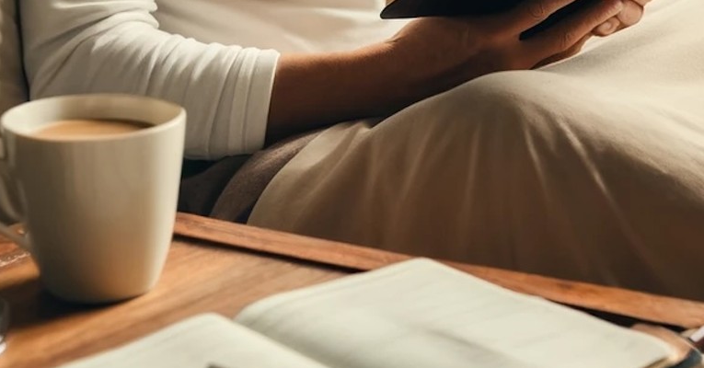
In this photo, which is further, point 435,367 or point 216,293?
point 216,293

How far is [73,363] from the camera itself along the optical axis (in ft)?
2.02

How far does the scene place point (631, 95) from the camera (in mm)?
1009

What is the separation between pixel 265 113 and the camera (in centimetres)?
109

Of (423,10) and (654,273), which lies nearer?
(654,273)

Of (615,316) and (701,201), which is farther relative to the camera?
(701,201)

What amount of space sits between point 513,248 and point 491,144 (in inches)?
3.1

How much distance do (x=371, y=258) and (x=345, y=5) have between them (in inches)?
21.2

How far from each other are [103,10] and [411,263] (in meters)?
0.46

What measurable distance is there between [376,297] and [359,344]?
7cm

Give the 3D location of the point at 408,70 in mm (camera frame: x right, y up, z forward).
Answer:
(51, 104, 1132)

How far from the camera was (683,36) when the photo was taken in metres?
1.15

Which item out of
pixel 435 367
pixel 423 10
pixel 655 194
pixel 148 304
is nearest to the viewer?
pixel 435 367

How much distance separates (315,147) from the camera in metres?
1.04

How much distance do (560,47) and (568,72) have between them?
82 millimetres

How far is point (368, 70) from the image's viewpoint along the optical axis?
3.70 feet

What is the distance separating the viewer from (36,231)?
0.70 m

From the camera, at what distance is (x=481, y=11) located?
1.13 metres

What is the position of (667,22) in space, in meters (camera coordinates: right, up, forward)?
(0.30, 0.16, 1.18)

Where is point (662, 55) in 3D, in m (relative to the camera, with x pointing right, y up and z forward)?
(0.28, 0.12, 1.11)

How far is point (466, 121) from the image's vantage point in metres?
0.89

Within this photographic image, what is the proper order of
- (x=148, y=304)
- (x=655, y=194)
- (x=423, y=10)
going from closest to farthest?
(x=148, y=304), (x=655, y=194), (x=423, y=10)

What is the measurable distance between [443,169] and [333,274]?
17 cm
